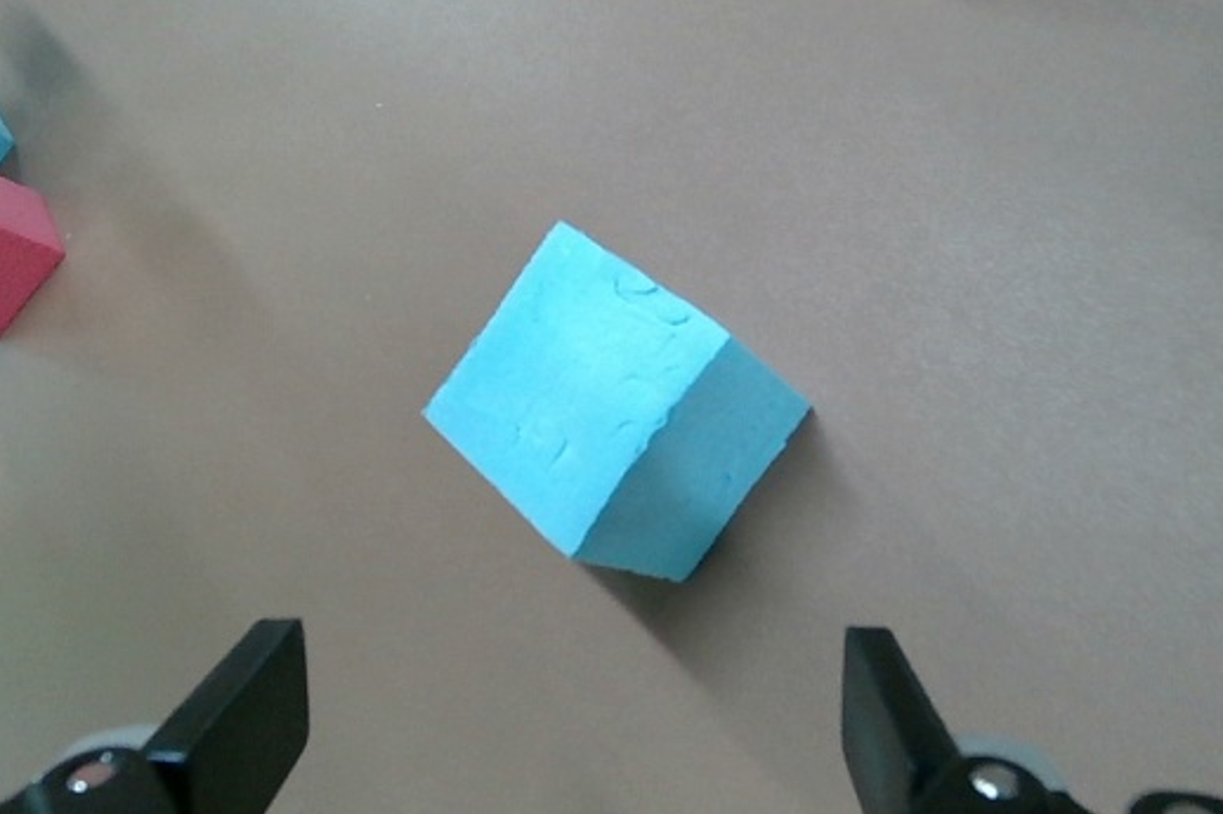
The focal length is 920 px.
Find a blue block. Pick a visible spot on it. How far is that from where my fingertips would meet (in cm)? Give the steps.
Where the fingertips would meet: pixel (583, 645), depth ≈ 16.4 cm
Blue block: pixel (612, 430), depth ≈ 20.7 cm
Forward = object depth - fingertip depth = 20.7 - 16.4 = 4.3 cm
Right of the fingertips ≈ 0.4 cm
Down from the fingertips ≈ -3.3 cm
Distance = √(forward² + right² + down²) = √(4.3² + 0.4² + (-3.3)²) = 5.4 cm
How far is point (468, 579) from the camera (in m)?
0.282
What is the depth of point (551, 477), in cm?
21.0
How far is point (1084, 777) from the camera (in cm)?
19.1
